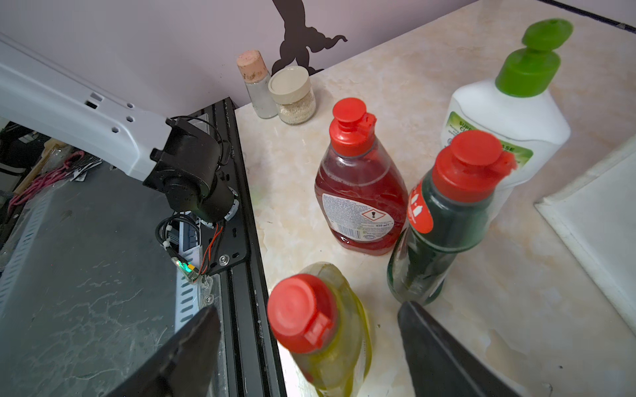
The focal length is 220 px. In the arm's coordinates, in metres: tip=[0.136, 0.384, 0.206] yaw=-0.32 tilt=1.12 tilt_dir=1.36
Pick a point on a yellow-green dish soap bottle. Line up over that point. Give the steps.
Yellow-green dish soap bottle: at (316, 317)
Going straight down, the gripper lands at: (311, 317)
Gap right in the picture ≈ 0.003 m
Gap up in the picture ≈ -0.001 m
Picture right, in the arm's axes = (cos(yaw), sin(yaw)) = (cos(-0.32), sin(-0.32)) = (0.949, -0.315)
Picture up, in the arm's axes = (-sin(yaw), cos(yaw)) = (0.315, 0.949)
Move = gap right × picture right + gap up × picture up = 0.003 × (0.949, -0.315) + (-0.001) × (0.315, 0.949) = (0.003, -0.002) m
Goal = tip + move = (0.136, 0.384) + (0.003, -0.002) = (0.139, 0.382) m
Distance to move = √(0.003² + (-0.002)²) = 0.004 m
Lined up before moving (within 0.02 m)? 0.004 < 0.02, so yes
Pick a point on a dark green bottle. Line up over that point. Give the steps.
Dark green bottle: at (451, 197)
Going straight down, the gripper lands at: (311, 317)
Gap right in the picture ≈ 0.075 m
Gap up in the picture ≈ 0.053 m
Picture right, in the arm's axes = (cos(yaw), sin(yaw)) = (cos(-0.32), sin(-0.32)) = (0.949, -0.315)
Picture up, in the arm's axes = (-sin(yaw), cos(yaw)) = (0.315, 0.949)
Move = gap right × picture right + gap up × picture up = 0.075 × (0.949, -0.315) + 0.053 × (0.315, 0.949) = (0.088, 0.027) m
Goal = tip + move = (0.136, 0.384) + (0.088, 0.027) = (0.224, 0.411) m
Distance to move = √(0.088² + 0.027²) = 0.092 m
Lined up before moving (within 0.02 m)? 0.092 ≥ 0.02, so no
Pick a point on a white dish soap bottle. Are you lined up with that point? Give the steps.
White dish soap bottle: at (508, 106)
Going straight down, the gripper lands at: (311, 317)
Gap right in the picture ≈ 0.148 m
Gap up in the picture ≈ 0.135 m
Picture right, in the arm's axes = (cos(yaw), sin(yaw)) = (cos(-0.32), sin(-0.32)) = (0.949, -0.315)
Picture up, in the arm's axes = (-sin(yaw), cos(yaw)) = (0.315, 0.949)
Move = gap right × picture right + gap up × picture up = 0.148 × (0.949, -0.315) + 0.135 × (0.315, 0.949) = (0.183, 0.081) m
Goal = tip + move = (0.136, 0.384) + (0.183, 0.081) = (0.319, 0.465) m
Distance to move = √(0.183² + 0.081²) = 0.200 m
Lined up (within 0.02 m)? 0.200 ≥ 0.02, so no
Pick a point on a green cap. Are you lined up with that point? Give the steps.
Green cap: at (531, 66)
Going straight down, the gripper lands at: (311, 317)
Gap right in the picture ≈ 0.152 m
Gap up in the picture ≈ 0.139 m
Picture right, in the arm's axes = (cos(yaw), sin(yaw)) = (cos(-0.32), sin(-0.32)) = (0.949, -0.315)
Picture up, in the arm's axes = (-sin(yaw), cos(yaw)) = (0.315, 0.949)
Move = gap right × picture right + gap up × picture up = 0.152 × (0.949, -0.315) + 0.139 × (0.315, 0.949) = (0.188, 0.084) m
Goal = tip + move = (0.136, 0.384) + (0.188, 0.084) = (0.324, 0.468) m
Distance to move = √(0.188² + 0.084²) = 0.206 m
Lined up (within 0.02 m)? 0.206 ≥ 0.02, so no
